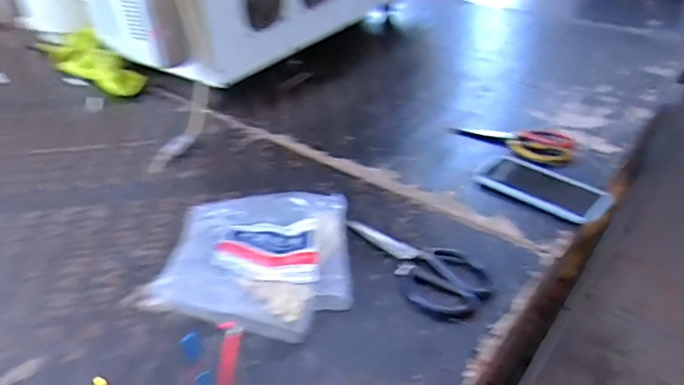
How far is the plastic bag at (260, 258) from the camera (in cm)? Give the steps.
Edges: (139, 301), (354, 301)
True size across the view ≈ 25.4 cm
Size in the image = 354 − 139 = 215 px
Focal length ≈ 520 px
Distance from the camera = focal length × true size / size in the image = 520 × 25.4 / 215 = 61.4 cm
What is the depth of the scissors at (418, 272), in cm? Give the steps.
Edges: (349, 228), (483, 267)
True size across the view ≈ 16.7 cm
Size in the image = √((483 − 349)² + (267 − 228)²) = 140 px
Distance from the camera = focal length × true size / size in the image = 520 × 16.7 / 140 = 62.0 cm
